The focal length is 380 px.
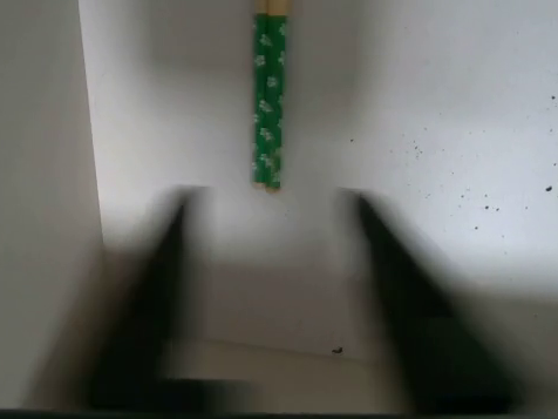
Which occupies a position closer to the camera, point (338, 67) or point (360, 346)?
point (338, 67)

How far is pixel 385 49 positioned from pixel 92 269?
0.18m

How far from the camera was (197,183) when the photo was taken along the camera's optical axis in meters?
0.19

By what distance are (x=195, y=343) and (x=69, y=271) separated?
0.273 ft

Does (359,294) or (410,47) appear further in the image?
(359,294)

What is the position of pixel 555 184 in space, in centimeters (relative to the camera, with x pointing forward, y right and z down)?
(17.8, 12.1, -1.1)

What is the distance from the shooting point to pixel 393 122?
0.565 feet

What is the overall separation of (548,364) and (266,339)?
0.15m

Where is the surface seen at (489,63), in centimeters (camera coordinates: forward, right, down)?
(16.2, 8.5, -5.9)

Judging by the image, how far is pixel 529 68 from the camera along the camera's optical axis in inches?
6.37

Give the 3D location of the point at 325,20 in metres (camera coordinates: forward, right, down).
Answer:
(0.159, 0.019, -0.078)

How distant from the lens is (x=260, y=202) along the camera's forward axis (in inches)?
7.47

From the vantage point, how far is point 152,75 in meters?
0.17

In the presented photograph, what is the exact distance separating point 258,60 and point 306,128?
37 millimetres

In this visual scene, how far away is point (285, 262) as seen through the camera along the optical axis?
201mm

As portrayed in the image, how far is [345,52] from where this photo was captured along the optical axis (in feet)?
0.54

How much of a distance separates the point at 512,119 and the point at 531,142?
0.01 meters

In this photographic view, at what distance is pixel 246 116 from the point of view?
6.85 inches

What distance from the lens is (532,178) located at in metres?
0.18

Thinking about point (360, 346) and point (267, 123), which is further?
point (360, 346)

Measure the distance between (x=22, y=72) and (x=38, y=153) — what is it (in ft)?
0.10
